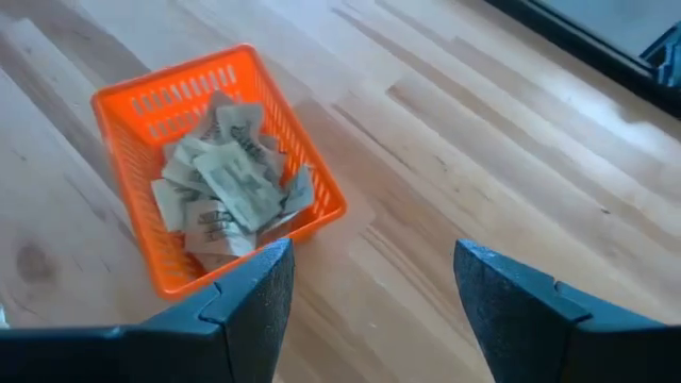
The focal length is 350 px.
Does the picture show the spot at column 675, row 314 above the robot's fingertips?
Nope

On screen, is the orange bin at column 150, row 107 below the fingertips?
Nope

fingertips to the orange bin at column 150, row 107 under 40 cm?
Yep

